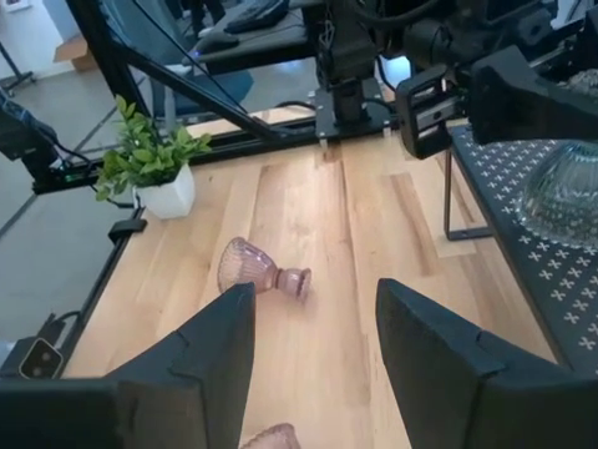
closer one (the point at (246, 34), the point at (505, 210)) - the point at (505, 210)
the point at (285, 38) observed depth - 106.4 cm
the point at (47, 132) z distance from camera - 75.7 cm
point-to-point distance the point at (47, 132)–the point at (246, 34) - 63.3 cm
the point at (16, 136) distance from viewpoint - 70.8 cm
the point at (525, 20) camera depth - 25.9 cm
